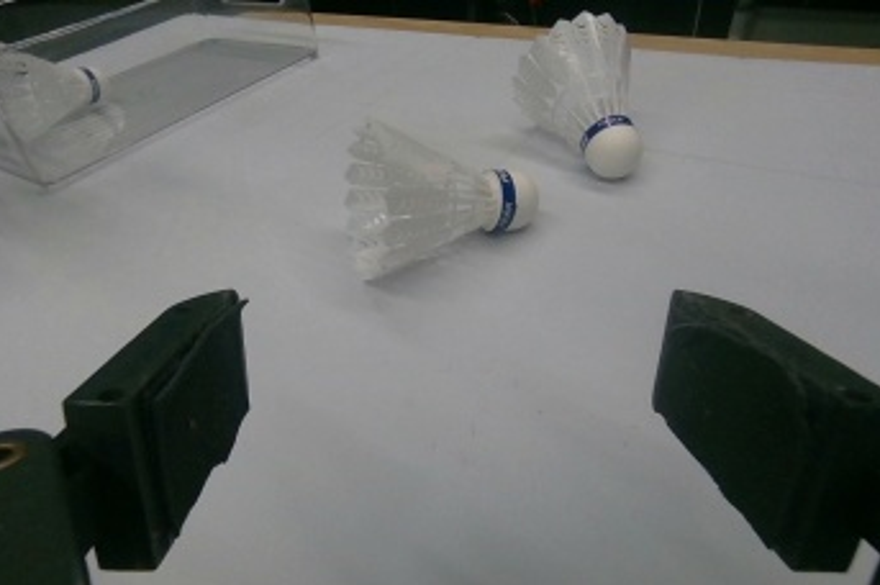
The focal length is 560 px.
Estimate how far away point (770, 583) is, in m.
0.129
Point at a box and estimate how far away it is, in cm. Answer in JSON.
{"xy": [47, 83], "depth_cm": 30.6}
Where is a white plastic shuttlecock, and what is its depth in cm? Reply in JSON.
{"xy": [575, 62], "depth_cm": 27.0}
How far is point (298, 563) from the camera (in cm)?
14.5
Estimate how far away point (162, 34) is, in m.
0.347
